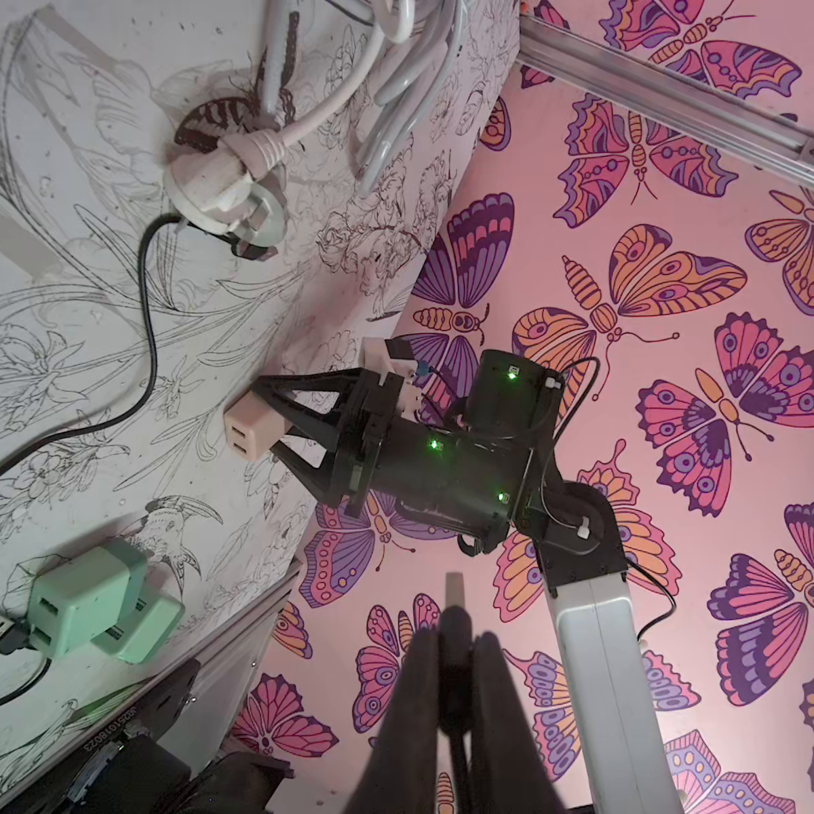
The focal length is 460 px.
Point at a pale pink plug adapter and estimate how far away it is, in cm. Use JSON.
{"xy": [255, 425], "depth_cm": 32.0}
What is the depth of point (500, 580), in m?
0.623
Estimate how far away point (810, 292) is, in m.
0.562
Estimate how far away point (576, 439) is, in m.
0.606
